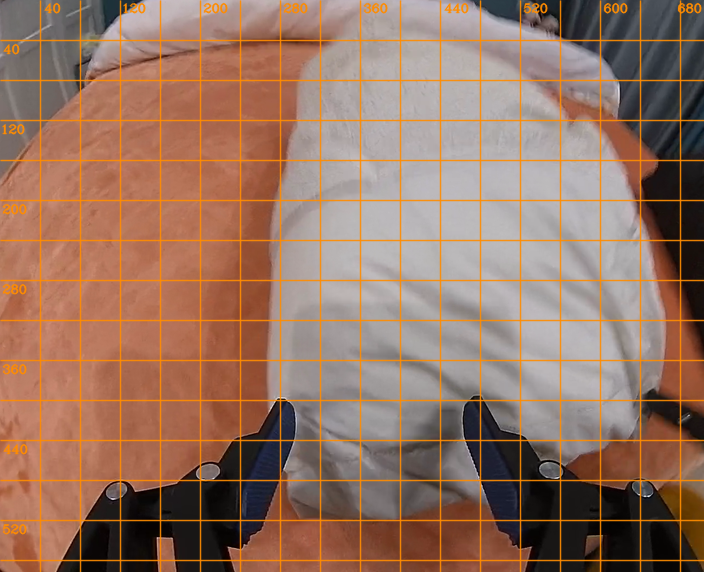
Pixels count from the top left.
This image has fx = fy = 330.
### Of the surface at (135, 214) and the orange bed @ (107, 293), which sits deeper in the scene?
surface at (135, 214)

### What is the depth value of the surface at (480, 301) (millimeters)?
128

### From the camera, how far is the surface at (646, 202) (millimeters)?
430

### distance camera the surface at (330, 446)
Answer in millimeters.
120

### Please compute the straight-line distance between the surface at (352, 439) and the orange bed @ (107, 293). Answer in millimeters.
246

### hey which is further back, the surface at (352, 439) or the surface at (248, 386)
surface at (248, 386)

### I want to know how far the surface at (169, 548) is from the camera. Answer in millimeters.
129

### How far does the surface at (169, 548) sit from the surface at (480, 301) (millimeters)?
219

